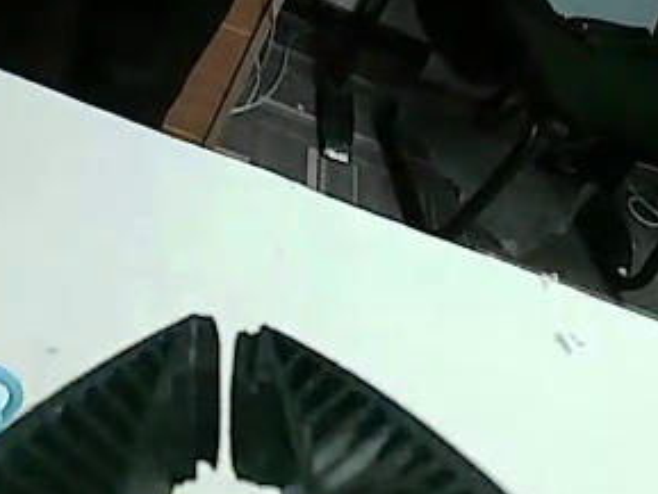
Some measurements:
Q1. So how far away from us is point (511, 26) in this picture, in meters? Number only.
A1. 2.142

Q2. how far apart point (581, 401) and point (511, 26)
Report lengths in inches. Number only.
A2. 65.0

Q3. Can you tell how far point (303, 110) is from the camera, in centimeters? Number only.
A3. 240.1

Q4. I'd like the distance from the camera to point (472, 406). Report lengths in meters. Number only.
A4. 0.557

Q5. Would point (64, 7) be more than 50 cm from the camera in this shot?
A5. Yes.

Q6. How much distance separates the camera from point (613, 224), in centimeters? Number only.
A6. 256.2

